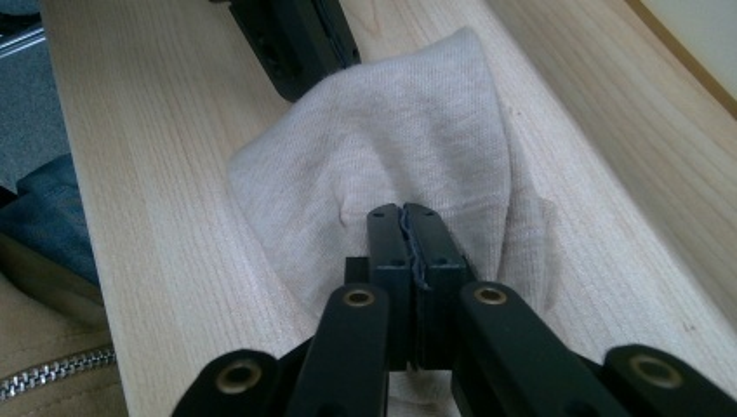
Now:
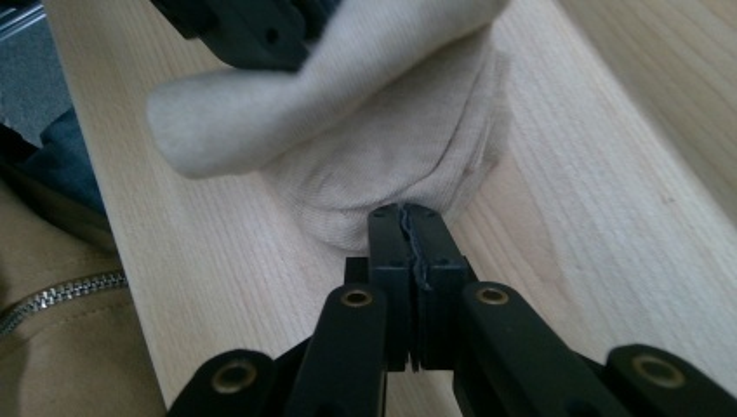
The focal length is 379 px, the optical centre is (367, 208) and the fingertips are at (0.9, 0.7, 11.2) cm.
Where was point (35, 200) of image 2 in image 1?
[7, 263]
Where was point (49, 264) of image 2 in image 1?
[23, 344]
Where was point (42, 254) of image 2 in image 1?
[16, 333]
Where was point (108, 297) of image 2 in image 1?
[86, 380]
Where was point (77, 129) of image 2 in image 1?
[62, 179]
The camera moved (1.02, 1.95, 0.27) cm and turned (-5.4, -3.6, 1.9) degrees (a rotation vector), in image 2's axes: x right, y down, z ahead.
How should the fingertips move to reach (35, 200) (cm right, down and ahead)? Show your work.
Match in image 1: (7, 263)
Lens distortion: small
Corrected for the turn = (7, 263) rotated by (5.4, 3.6, -1.9) degrees = (54, 236)
Disparity in y = 236 − 200 = 36 px
Pixels from centre = 236 − 208 = 28 px
Depth = (focal length × move down − pixels from centre × move ahead) ÷ disparity = (379 × 1.95 − 28 × 0.27) ÷ 36 = (739.05 − 7.56) ÷ 36 = 731.49 ÷ 36 = 20.3 cm
Right of the camera ≈ -18.0 cm
Down from the camera ≈ -0.4 cm
From the fingertips = (right, down, depth) − fingertips = (-18.0, -0.4, 20.3) − (0.9, 0.7, 11.2) = (-18.9, -1.1, 9.1) cm
Between the fingers? no
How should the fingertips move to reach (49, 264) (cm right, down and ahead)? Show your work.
Match in image 1: (23, 344)
Lens distortion: small
Corrected for the turn = (23, 344) rotated by (5.4, 3.6, -1.9) degrees = (77, 309)
Disparity in y = 309 − 264 = 45 px
Pixels from centre = 309 − 208 = 101 px
Depth = (focal length × move down − pixels from centre × move ahead) ÷ disparity = (379 × 1.95 − 101 × 0.27) ÷ 45 = (739.05 − 27.27) ÷ 45 = 711.78 ÷ 45 = 15.8 cm
Right of the camera ≈ -13.4 cm
Down from the camera ≈ 2.4 cm
From the fingertips = (right, down, depth) − fingertips = (-13.4, 2.4, 15.8) − (0.9, 0.7, 11.2) = (-14.3, 1.7, 4.6) cm
Between the fingers? no
